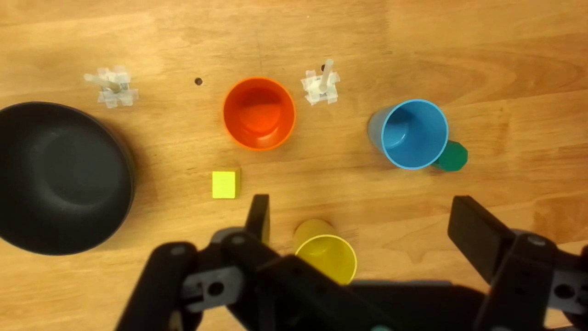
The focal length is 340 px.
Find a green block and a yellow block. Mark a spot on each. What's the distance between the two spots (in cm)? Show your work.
Green block: pixel (452, 157), depth ~ 43.3 cm
Yellow block: pixel (224, 185), depth ~ 42.1 cm
Difference across the image ~ 29.2 cm
Depth difference = 43.3 - 42.1 = 1.2 cm
Distance = sqrt(difference across the image**2 + depth difference**2) = sqrt(29.2**2 + 1.2**2) = 29.2 cm
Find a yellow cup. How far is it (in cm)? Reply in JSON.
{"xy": [328, 257], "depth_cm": 46.1}
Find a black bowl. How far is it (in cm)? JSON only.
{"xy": [69, 174], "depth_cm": 42.4}
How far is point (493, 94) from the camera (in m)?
0.461
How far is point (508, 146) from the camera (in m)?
0.479
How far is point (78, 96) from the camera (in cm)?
41.1
